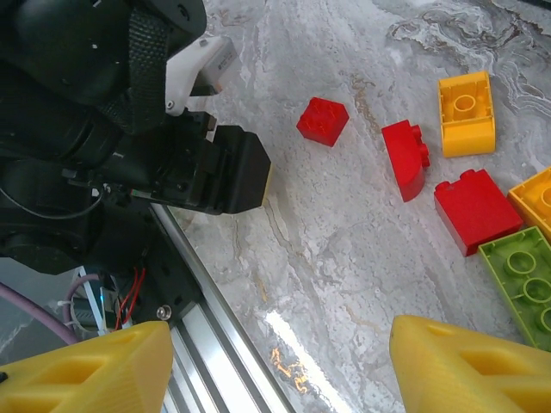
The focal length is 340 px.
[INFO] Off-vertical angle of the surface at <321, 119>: 85°
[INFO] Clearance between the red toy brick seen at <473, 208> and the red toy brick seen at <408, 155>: 1.3 centimetres
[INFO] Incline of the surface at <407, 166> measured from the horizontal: 2°
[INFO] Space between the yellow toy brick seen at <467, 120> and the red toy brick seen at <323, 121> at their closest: 7.0 centimetres
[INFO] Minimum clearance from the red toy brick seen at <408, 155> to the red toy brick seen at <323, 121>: 4.6 centimetres
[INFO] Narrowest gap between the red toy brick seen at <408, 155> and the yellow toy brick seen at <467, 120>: 1.0 centimetres
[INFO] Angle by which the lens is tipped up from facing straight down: 34°
